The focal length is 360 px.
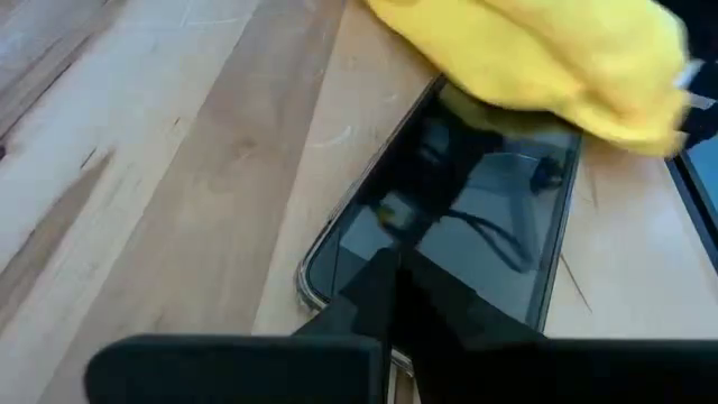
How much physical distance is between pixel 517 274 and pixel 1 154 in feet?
0.54

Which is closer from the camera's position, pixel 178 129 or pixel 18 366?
pixel 18 366

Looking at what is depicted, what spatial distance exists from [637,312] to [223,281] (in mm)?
138

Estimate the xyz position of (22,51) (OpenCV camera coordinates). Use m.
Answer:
(-0.121, -0.055, 0.129)

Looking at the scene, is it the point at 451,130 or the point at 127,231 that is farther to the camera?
the point at 451,130

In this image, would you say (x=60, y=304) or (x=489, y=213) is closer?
(x=60, y=304)

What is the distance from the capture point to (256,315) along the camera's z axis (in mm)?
100

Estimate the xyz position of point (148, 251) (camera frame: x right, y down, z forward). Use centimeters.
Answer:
(-6.1, 1.3, 10.2)

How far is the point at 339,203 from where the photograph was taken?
0.12m

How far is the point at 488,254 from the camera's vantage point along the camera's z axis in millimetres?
118

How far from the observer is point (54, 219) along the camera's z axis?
102 millimetres

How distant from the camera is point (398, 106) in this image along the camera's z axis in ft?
0.49

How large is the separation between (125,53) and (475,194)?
14.5cm

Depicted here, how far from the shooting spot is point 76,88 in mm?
127

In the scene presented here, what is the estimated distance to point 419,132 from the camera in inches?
5.50

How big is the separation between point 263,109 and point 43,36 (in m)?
0.09

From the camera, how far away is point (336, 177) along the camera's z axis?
0.418ft
